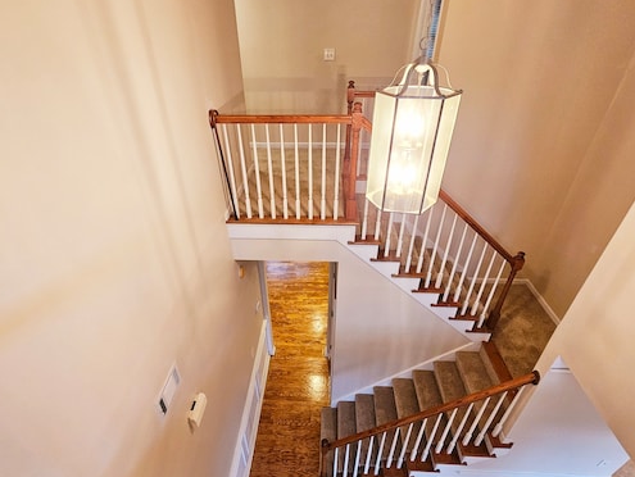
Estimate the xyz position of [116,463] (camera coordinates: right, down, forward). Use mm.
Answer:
(-709, 794, 1094)

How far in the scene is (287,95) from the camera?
4.09 m

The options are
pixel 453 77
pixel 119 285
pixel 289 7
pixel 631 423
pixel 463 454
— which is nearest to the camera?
pixel 119 285

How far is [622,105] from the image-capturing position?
2.50 metres

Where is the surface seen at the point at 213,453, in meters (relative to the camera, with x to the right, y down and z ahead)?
(-0.69, 1.42, 2.08)

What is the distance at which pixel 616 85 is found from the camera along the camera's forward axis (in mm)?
2529

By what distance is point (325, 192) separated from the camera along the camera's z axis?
2.77 metres

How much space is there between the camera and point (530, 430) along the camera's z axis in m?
2.17

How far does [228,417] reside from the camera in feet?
7.94

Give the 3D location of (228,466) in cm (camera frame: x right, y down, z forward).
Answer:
(-68, 175, 240)

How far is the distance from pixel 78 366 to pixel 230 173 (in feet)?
5.44

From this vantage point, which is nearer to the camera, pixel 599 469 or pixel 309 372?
pixel 599 469

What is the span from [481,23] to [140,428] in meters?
3.45

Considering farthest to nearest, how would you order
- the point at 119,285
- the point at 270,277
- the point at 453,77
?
the point at 270,277, the point at 453,77, the point at 119,285

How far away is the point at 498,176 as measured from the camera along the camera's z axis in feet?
10.3

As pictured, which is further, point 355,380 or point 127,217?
point 355,380

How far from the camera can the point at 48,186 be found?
34.9 inches

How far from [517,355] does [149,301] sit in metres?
2.85

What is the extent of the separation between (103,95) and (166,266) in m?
0.73

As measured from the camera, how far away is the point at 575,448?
7.42ft

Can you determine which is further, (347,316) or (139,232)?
(347,316)

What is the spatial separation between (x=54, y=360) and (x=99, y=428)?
12.9 inches

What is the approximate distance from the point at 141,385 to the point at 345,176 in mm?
1940
